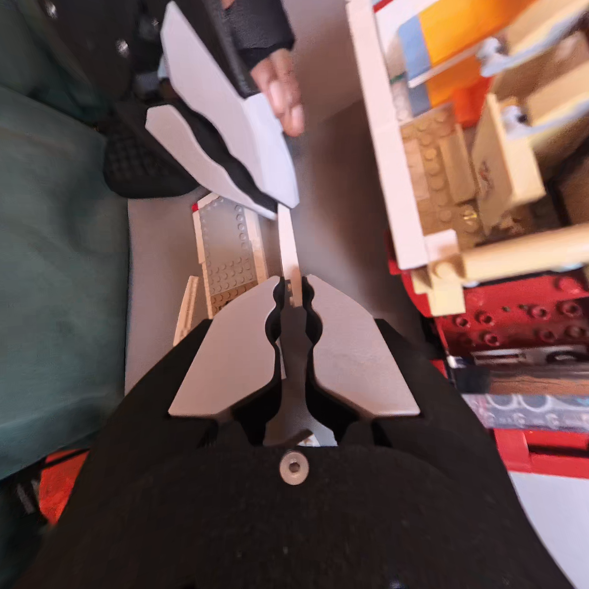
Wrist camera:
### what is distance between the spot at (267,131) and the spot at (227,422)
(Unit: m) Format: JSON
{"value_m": 0.124}

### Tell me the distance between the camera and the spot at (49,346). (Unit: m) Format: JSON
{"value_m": 0.221}

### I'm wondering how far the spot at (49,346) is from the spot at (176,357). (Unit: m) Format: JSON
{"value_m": 0.232}

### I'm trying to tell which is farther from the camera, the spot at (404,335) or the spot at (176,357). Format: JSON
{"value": "spot at (404,335)"}

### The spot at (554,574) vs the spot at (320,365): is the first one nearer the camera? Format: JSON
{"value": true}

